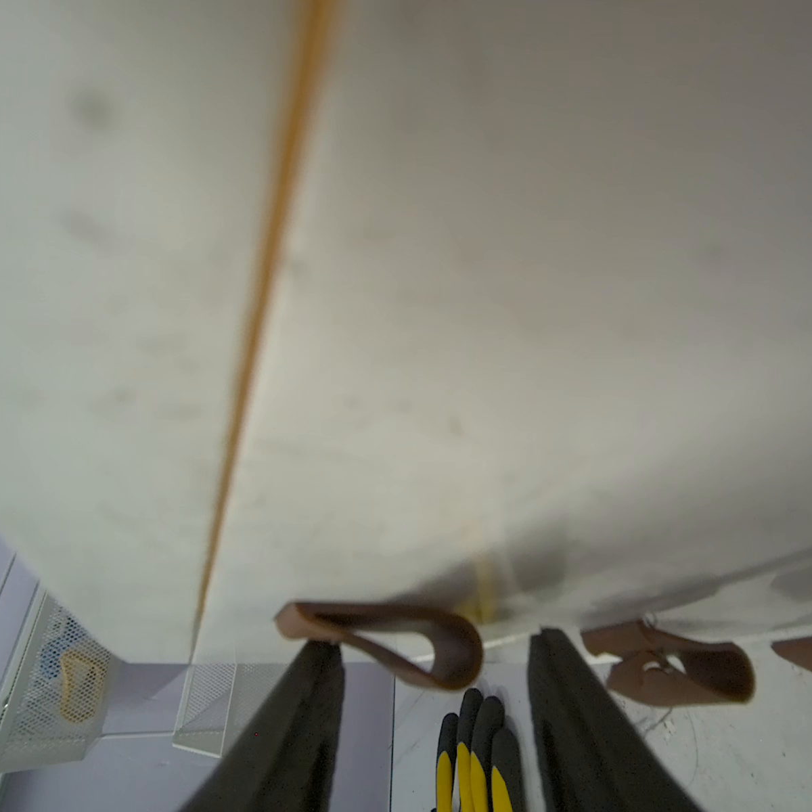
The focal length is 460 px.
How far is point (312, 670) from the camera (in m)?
0.080
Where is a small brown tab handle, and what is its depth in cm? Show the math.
Location: (306, 621)
Edge pixels: (291, 602), (481, 665)
Size in the image = sqrt((481 - 291)**2 + (665 - 602)**2) = 200 px
Actual size ~ 4.2 cm
Distance from the camera = focal length * actual size / size in the image = 460 * 4.2 / 200 = 9.7 cm
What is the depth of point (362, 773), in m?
0.562
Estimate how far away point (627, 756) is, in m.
0.063
